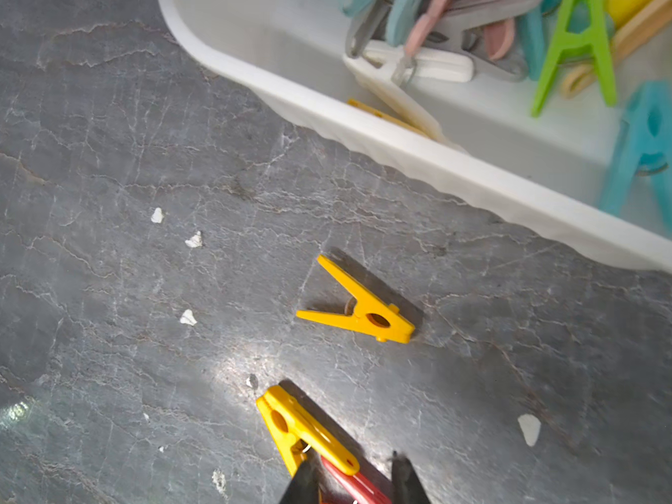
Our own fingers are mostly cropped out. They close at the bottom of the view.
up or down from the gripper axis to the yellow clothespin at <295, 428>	down
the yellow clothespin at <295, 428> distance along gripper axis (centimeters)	5
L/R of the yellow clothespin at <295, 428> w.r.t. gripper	left
